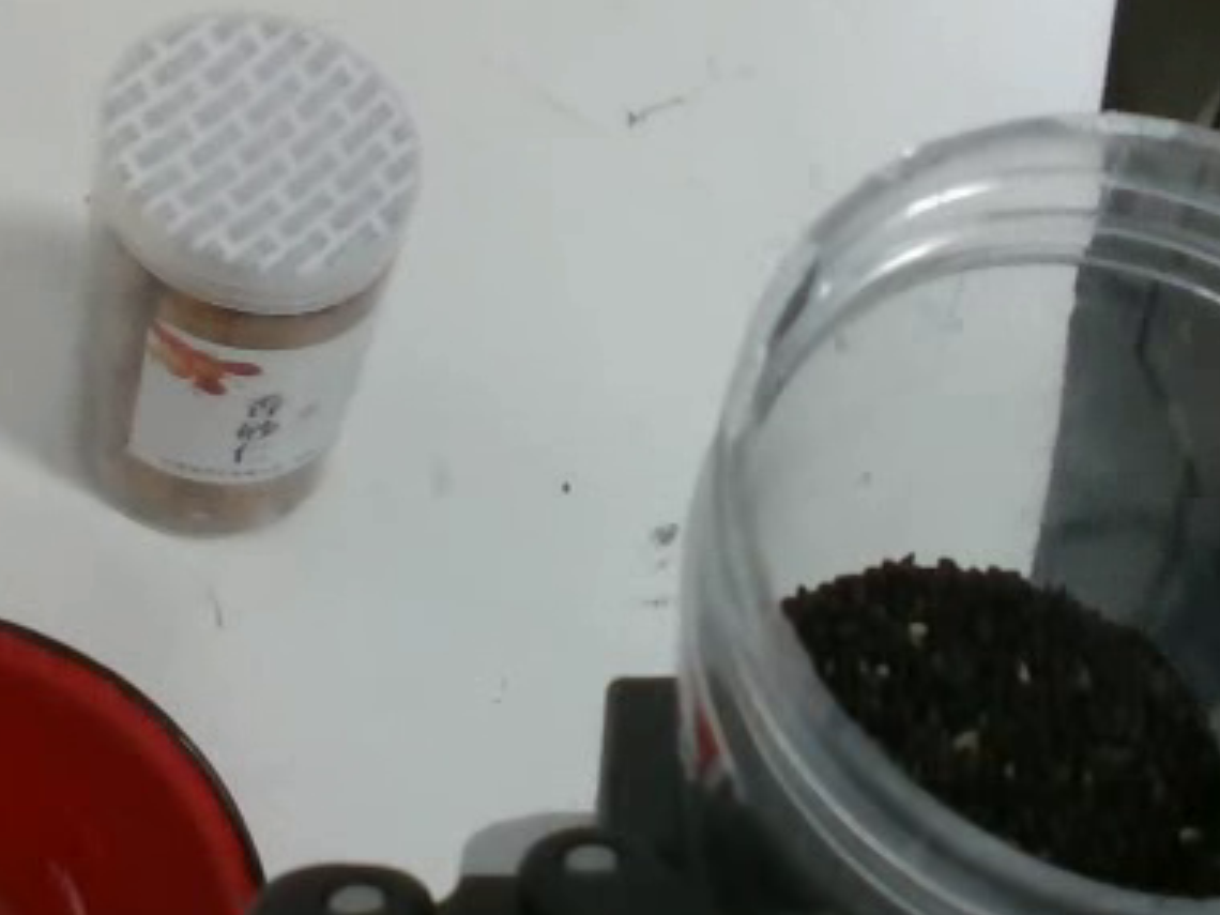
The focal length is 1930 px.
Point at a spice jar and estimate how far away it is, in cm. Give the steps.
Pixel: (258, 155)
Edge pixels: (95, 263), (380, 285)
Size in pixels = sqrt((380 - 95)^2 + (285 - 263)^2) = 286 px
Actual size ≈ 5.9 cm
Distance from the camera = focal length * actual size / size in pixels = 1930 * 5.9 / 286 = 39.8 cm
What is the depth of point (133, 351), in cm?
41.5
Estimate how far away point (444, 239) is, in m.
0.542
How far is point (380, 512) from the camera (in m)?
0.498
